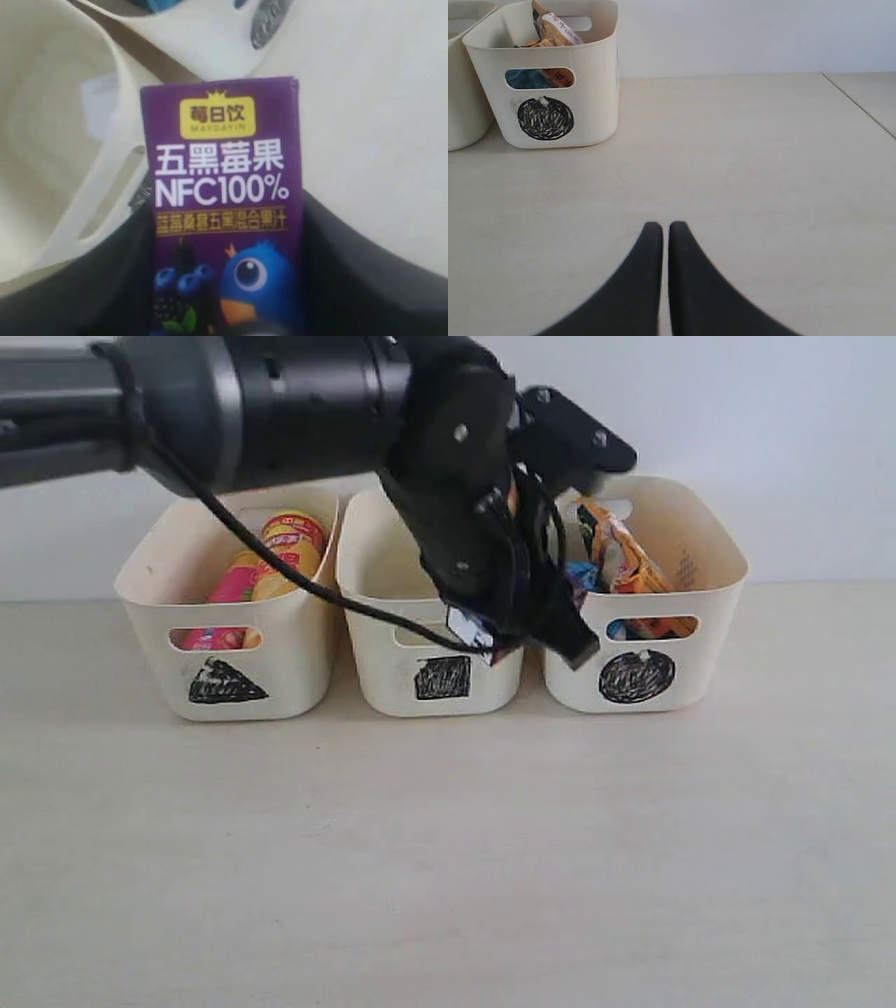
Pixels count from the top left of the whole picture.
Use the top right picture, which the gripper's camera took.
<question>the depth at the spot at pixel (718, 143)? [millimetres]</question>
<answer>487 millimetres from the camera.</answer>
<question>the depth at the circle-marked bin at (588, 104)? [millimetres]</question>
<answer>438 millimetres from the camera.</answer>
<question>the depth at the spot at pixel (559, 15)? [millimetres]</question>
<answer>581 millimetres from the camera.</answer>
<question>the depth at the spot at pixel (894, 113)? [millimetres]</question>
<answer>554 millimetres from the camera.</answer>
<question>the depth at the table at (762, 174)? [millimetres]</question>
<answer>429 millimetres from the camera.</answer>
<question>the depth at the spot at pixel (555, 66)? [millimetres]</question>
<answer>396 millimetres from the camera.</answer>
